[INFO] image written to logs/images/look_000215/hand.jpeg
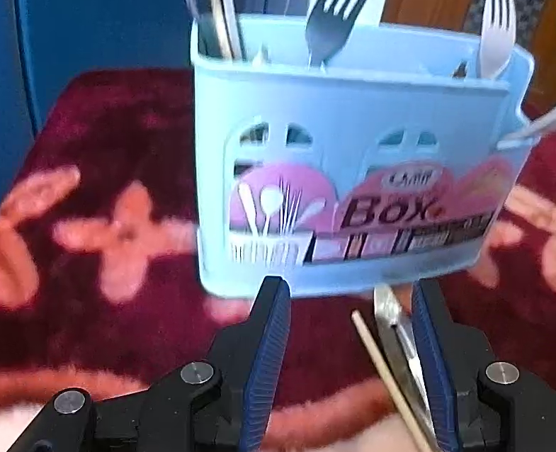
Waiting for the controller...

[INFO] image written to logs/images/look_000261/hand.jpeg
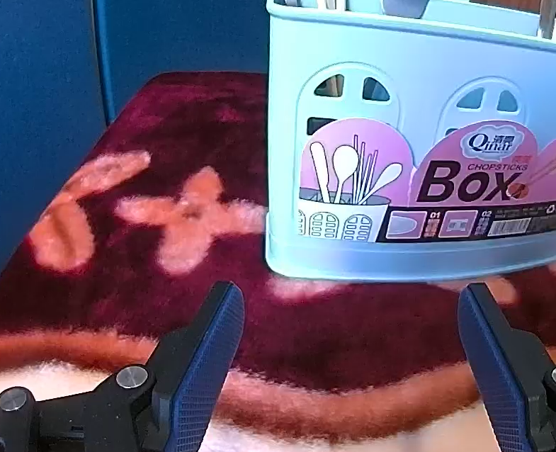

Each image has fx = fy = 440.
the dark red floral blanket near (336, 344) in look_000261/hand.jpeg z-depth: 0.198m
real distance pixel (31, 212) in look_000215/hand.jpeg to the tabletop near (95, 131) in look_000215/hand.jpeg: 0.105m
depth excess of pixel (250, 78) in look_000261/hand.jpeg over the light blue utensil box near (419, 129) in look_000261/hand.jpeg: 0.264m
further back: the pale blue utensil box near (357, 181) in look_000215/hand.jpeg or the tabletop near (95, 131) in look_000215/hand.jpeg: the tabletop
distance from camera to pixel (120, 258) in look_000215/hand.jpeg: 0.262m
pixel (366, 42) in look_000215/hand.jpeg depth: 0.219m
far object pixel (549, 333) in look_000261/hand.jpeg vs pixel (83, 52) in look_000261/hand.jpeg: pixel (83, 52) in look_000261/hand.jpeg
